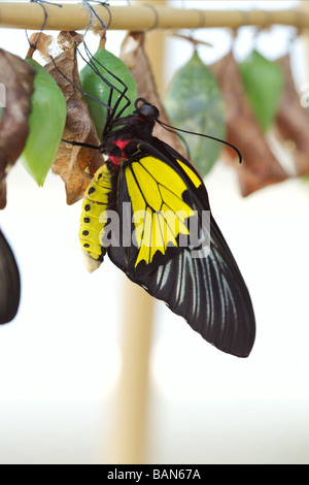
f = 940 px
The butterfly at (164, 232) appears at a camera distance of 28.1 centimeters.
